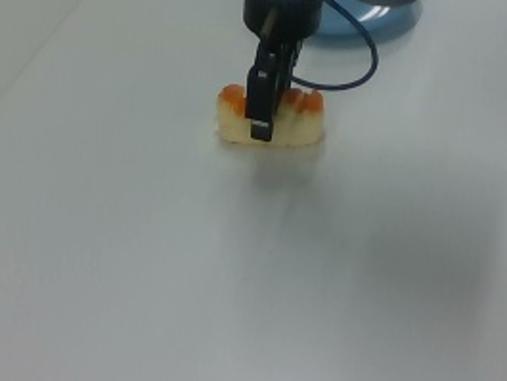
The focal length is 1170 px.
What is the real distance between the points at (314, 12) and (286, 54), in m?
0.06
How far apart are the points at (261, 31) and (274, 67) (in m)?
0.04
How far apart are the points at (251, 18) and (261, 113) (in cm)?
9.3
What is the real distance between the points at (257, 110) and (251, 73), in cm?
4.6
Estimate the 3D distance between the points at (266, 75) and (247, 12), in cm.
6.3
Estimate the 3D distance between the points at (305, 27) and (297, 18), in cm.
1.7
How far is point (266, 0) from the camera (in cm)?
106.4
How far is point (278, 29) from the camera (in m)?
1.08
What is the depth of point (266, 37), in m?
1.09
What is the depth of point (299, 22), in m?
1.07
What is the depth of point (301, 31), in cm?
108.4
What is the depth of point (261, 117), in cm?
111.4
